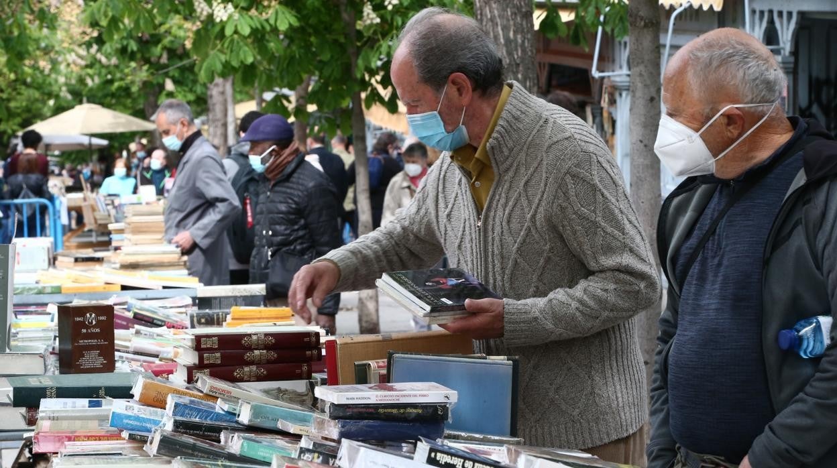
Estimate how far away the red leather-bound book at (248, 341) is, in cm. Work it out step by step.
Edge pixels: (192, 341), (320, 339)
Actual span: about 38.6 cm
Apparent span = sqrt((320 - 192)^2 + (341 - 339)^2) = 128 px
Focal length: about 1080 px
Distance = focal length * actual span / apparent span = 1080 * 38.6 / 128 = 325.7 cm
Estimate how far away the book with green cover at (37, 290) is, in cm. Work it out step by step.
Edge pixels: (13, 289), (61, 288)
Actual span: about 24.9 cm
Apparent span = sqrt((61 - 13)^2 + (289 - 288)^2) = 48 px
Distance = focal length * actual span / apparent span = 1080 * 24.9 / 48 = 560.2 cm
